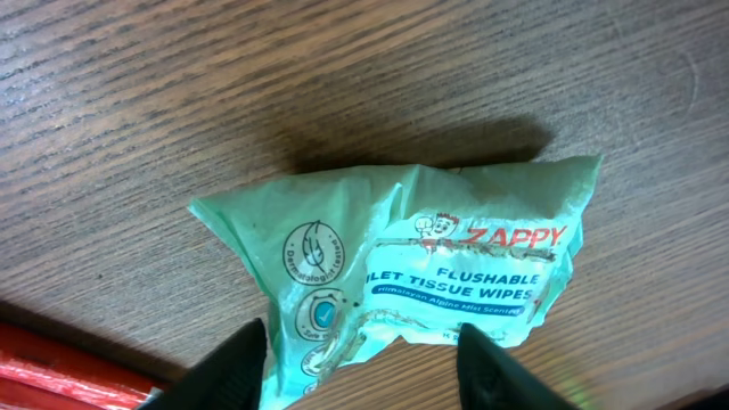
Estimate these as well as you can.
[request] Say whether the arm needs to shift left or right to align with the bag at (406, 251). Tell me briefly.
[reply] That's right.
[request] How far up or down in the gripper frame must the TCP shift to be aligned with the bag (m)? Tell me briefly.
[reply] Shift 0.018 m up to line up.
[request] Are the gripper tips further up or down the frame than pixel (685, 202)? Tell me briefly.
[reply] In the frame, the gripper tips appear further down.
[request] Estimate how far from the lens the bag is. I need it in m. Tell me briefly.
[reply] It's roughly 0.101 m from the lens.
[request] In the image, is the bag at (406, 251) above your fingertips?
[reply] Yes.
